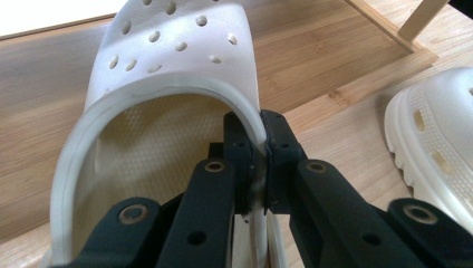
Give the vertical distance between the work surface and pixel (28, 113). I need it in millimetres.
0 millimeters

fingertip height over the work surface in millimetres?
87 millimeters

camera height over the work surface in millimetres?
177 millimeters

